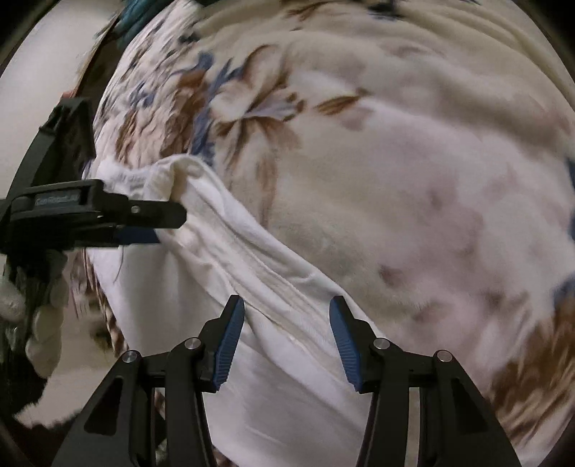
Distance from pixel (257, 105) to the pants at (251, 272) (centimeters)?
Approximately 11.1 cm.

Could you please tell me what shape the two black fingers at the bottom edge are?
Tapered, narrowing towards the tips

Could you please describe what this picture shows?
Black robot grippers are close to a light grey garment with a gathered band, which lies on a pale fabric printed with brown and blue flowers.

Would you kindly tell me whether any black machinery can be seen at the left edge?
Yes, there is

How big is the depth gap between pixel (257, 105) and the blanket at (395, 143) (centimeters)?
4.0 cm.

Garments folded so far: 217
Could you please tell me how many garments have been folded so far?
So far, 217 garments have been folded.

